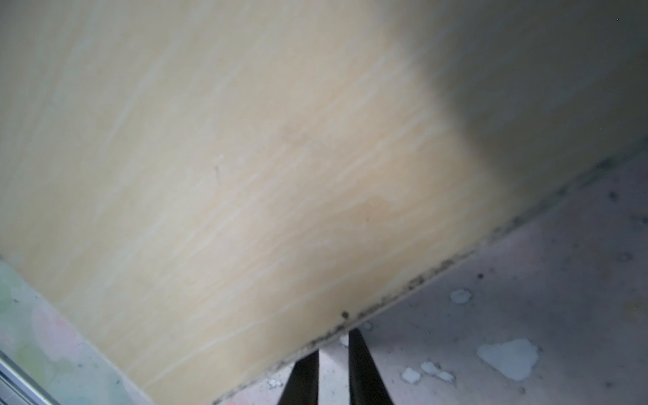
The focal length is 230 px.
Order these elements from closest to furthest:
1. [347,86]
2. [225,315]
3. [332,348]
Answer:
[347,86]
[225,315]
[332,348]

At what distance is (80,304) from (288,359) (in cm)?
8.3

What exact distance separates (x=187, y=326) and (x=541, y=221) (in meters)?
0.121

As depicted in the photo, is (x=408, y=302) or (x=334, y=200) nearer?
(x=334, y=200)

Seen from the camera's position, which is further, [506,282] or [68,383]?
[68,383]

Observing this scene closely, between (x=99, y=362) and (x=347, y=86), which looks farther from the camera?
(x=99, y=362)

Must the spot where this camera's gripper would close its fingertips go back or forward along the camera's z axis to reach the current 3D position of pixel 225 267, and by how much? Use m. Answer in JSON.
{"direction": "back", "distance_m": 0.025}

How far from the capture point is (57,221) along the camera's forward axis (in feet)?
0.256

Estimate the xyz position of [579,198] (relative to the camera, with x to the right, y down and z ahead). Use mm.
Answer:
(74, -3, 67)

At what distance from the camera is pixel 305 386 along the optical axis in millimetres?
66

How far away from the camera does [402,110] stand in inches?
2.10

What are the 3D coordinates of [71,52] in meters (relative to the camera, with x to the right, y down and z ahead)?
(-0.070, -0.040, 0.062)

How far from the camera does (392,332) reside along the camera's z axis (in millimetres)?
91

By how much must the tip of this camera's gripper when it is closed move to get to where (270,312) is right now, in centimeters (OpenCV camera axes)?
(-1.8, -2.0, -2.3)

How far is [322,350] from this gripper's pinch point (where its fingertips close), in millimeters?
9

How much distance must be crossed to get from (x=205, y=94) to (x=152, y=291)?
0.065 m

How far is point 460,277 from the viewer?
0.261ft

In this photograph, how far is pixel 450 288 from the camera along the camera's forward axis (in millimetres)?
81

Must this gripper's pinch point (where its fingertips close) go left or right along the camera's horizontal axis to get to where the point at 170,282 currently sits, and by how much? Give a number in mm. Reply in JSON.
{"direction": "left", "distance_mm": 53}

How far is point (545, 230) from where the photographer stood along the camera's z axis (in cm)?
7.1

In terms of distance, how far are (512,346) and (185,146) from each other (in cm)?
12.6

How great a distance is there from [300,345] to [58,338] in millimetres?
161

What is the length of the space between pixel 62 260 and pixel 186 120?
0.074 metres

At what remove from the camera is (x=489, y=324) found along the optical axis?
0.083m

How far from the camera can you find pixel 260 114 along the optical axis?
2.23 inches

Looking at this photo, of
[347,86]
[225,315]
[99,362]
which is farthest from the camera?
[99,362]

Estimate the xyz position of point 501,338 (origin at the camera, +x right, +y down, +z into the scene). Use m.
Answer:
(0.064, 0.044, 0.083)
